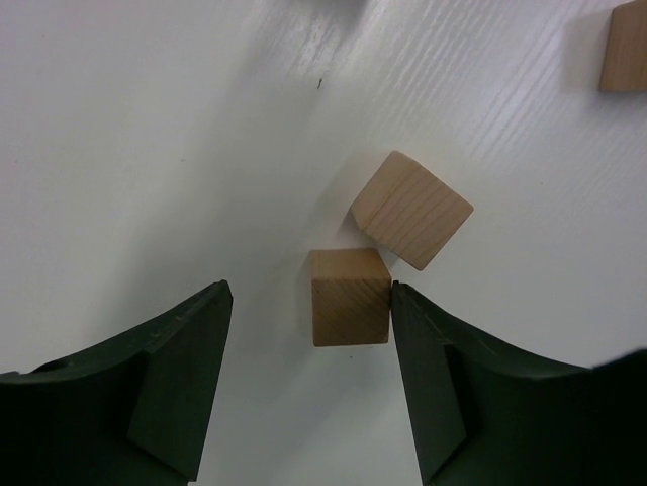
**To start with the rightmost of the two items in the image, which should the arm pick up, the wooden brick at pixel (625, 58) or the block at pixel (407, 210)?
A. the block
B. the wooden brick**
B

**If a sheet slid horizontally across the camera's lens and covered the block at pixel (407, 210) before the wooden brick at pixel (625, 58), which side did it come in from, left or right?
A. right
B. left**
B

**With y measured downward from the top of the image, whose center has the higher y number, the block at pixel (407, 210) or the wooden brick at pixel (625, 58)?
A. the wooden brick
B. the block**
B

